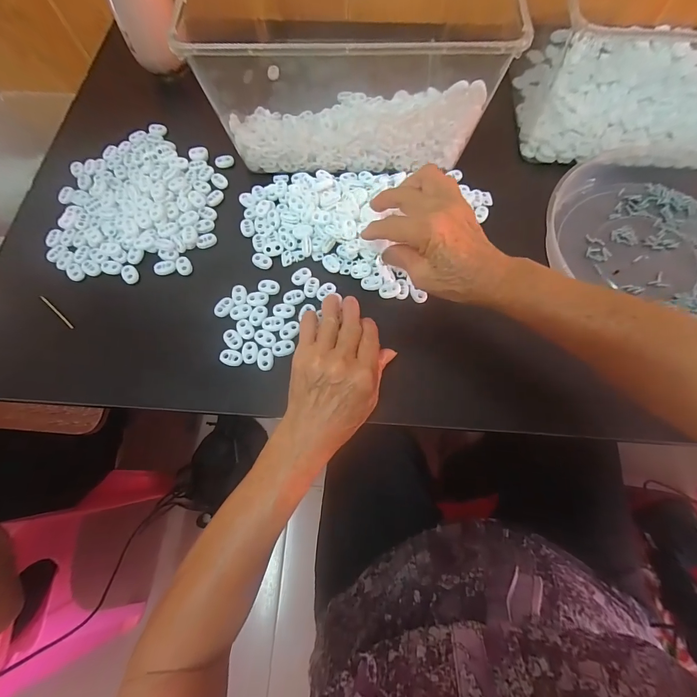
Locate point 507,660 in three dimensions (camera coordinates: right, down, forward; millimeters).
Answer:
(106, 209, 230)

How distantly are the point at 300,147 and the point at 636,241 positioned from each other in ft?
1.263

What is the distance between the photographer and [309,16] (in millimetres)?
513

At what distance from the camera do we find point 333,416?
277mm

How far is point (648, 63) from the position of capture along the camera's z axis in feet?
1.498

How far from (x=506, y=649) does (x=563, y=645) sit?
0.038 metres

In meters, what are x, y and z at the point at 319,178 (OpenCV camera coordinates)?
(-0.034, -0.200, 0.403)

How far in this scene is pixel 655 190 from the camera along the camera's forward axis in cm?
39.7

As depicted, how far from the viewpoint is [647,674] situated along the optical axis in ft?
0.655

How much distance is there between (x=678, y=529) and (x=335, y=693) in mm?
573

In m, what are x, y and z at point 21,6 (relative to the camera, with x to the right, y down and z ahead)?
(-0.518, -0.541, 0.544)

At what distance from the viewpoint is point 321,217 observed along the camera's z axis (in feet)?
1.232

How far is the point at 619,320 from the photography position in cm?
23.0

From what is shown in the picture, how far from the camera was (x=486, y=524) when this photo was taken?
1.332 ft

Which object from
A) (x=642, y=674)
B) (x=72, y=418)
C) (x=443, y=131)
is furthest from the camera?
(x=72, y=418)

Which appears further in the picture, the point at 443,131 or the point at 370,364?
the point at 443,131

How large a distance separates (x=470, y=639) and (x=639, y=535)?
0.510m

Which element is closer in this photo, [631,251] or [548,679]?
[548,679]

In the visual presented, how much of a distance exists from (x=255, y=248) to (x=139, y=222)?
0.424ft

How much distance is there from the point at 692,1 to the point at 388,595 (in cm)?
86.5

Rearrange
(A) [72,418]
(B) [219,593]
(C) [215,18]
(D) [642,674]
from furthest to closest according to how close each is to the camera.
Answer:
(A) [72,418] > (C) [215,18] > (B) [219,593] > (D) [642,674]

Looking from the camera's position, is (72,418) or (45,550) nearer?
(72,418)

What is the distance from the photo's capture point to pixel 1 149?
0.601 m
